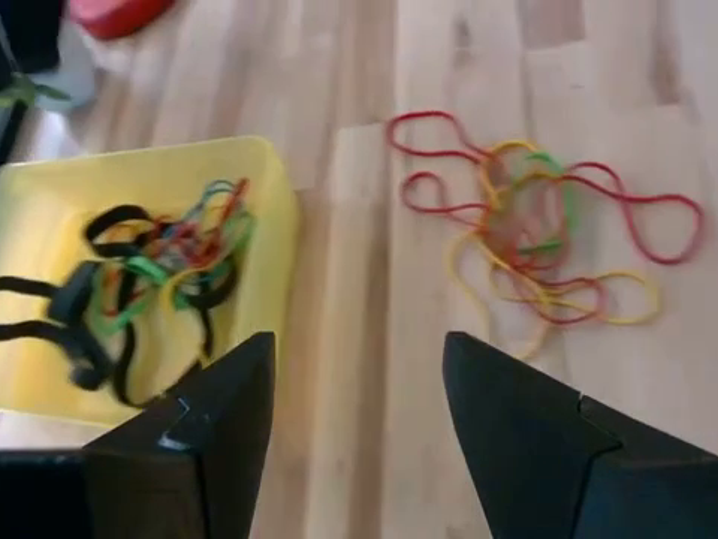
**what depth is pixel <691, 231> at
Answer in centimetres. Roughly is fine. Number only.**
27

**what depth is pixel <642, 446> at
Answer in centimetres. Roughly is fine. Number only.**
6

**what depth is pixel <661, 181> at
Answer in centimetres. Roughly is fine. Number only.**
29

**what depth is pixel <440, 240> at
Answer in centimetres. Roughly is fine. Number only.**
31

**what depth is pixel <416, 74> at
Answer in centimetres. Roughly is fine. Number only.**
37

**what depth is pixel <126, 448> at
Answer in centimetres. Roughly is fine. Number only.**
6

